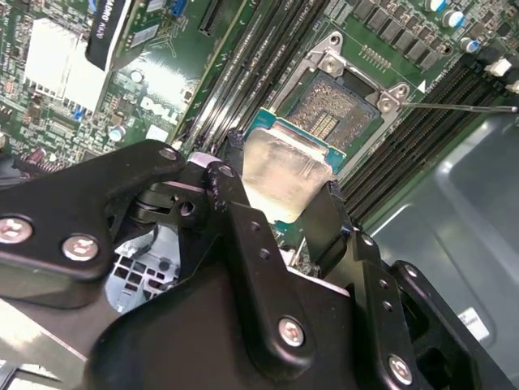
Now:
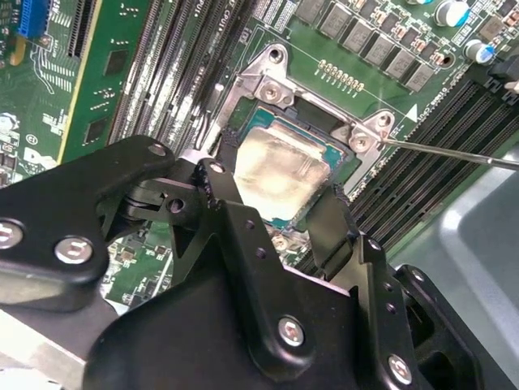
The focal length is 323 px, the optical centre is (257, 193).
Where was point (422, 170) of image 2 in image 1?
[426, 128]
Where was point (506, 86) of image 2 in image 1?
[485, 68]
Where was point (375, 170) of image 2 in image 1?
[393, 128]
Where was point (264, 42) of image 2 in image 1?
[328, 30]
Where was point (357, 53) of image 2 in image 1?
[389, 41]
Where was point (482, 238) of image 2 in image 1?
[466, 178]
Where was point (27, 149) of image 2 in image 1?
[144, 98]
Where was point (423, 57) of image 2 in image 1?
[432, 47]
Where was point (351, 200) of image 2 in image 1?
[373, 151]
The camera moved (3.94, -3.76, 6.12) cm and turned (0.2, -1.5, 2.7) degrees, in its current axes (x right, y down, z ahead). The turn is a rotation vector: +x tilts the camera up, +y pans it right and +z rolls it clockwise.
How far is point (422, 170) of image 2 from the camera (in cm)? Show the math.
Same point in image 1: (426, 128)
Lens distortion: small
With the camera's turn undone = (426, 128) rotated by (-0.2, 1.5, -2.7) degrees = (433, 120)
Shift in y = 120 - 170 = -50 px
Pixels from centre = 120 - 193 = -73 px
Depth = (focal length * move down - pixels from centre * move ahead) / shift = (323 * (-3.76) - (-73) * 6.12) / (-50) = (-1214.48 - (-446.76)) / (-50) = -767.72 / (-50) = 15.4 cm
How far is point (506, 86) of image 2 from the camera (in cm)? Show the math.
Same point in image 1: (485, 68)
Lens distortion: small
With the camera's turn undone = (485, 68) rotated by (-0.2, 1.5, -2.7) degrees = (491, 56)
Shift in y = 56 - 86 = -30 px
Pixels from centre = 56 - 193 = -137 px
Depth = (focal length * move down - pixels from centre * move ahead) / shift = (323 * (-3.76) - (-137) * 6.12) / (-30) = (-1214.48 - (-838.44)) / (-30) = -376.04 / (-30) = 12.5 cm
